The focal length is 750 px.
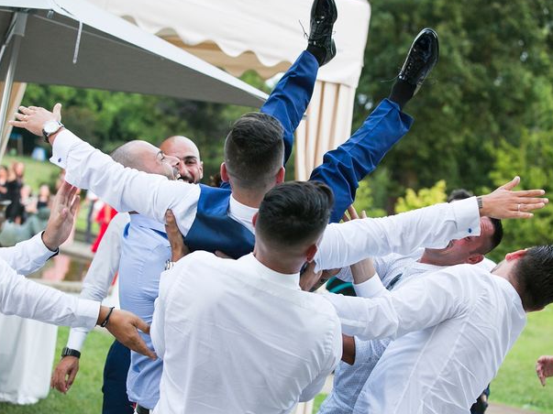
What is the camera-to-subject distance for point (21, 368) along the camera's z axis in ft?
20.1

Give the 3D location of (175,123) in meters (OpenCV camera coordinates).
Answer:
(-4.25, -3.54, 31.65)

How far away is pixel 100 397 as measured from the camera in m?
6.64

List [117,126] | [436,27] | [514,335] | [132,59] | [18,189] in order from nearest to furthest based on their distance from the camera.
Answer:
[514,335] → [132,59] → [18,189] → [436,27] → [117,126]

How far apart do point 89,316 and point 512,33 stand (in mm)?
23292

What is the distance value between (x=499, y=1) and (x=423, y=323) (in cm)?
2332

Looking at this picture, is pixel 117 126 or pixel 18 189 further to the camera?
pixel 117 126

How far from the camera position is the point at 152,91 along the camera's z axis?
541 centimetres

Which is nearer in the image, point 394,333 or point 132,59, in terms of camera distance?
point 394,333

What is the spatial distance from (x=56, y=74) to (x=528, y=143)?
19041 millimetres

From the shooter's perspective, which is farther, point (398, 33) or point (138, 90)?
point (398, 33)

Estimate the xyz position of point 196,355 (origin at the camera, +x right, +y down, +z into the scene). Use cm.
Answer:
(-22, 40, 203)

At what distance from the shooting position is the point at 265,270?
2.03 meters

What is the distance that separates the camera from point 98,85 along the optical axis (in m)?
5.45

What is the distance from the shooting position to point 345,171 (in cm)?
258

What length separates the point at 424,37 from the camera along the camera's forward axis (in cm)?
278

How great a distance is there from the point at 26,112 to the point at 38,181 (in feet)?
92.9

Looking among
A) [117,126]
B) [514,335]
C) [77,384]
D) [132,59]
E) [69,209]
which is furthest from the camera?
[117,126]

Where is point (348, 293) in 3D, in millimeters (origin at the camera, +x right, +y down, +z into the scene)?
(572, 693, 6011)

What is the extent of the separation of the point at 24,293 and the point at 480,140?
24649mm

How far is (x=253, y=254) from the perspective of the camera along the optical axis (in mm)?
2087

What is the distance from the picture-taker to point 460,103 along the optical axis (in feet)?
78.6

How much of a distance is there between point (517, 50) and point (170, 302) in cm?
2377
